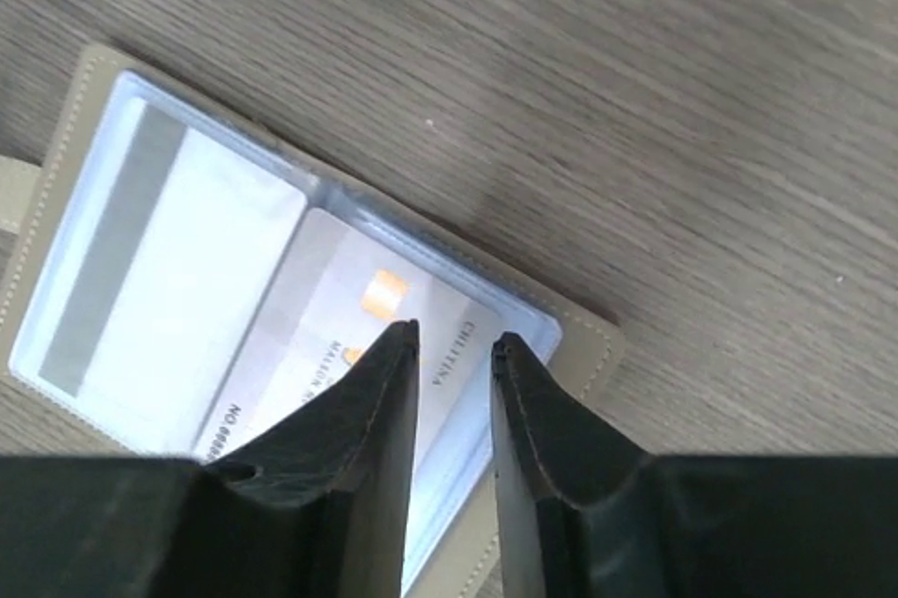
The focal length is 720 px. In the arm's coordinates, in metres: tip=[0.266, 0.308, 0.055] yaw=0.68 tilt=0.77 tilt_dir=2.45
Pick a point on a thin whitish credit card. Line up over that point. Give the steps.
Thin whitish credit card: at (341, 286)
Spot straight below the gripper: (478, 314)
Offset right in the image ≈ -0.033 m
Offset up in the image ≈ 0.007 m
Image right, in the arm's axes = (cos(yaw), sin(yaw)) = (cos(0.68), sin(0.68)) = (0.778, 0.629)
Image up, in the arm's axes = (-sin(yaw), cos(yaw)) = (-0.629, 0.778)
Move = offset right · image right + offset up · image up = -0.033 · (0.778, 0.629) + 0.007 · (-0.629, 0.778) = (-0.030, -0.015) m
Goal = tip + move = (0.266, 0.308) + (-0.030, -0.015) = (0.236, 0.293) m
Length of the move = √((-0.030)² + (-0.015)²) = 0.034 m
Already lined up (within 0.02 m)? 0.034 ≥ 0.02, so no
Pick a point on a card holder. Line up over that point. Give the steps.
Card holder: at (201, 273)
Spot straight below the gripper: (478, 314)
Offset right in the image ≈ -0.070 m
Offset up in the image ≈ 0.009 m
Image right, in the arm's axes = (cos(yaw), sin(yaw)) = (cos(0.68), sin(0.68)) = (0.778, 0.629)
Image up, in the arm's axes = (-sin(yaw), cos(yaw)) = (-0.629, 0.778)
Move = offset right · image right + offset up · image up = -0.070 · (0.778, 0.629) + 0.009 · (-0.629, 0.778) = (-0.060, -0.037) m
Goal = tip + move = (0.266, 0.308) + (-0.060, -0.037) = (0.206, 0.271) m
Length of the move = √((-0.060)² + (-0.037)²) = 0.070 m
Already lined up (within 0.02 m)? 0.070 ≥ 0.02, so no
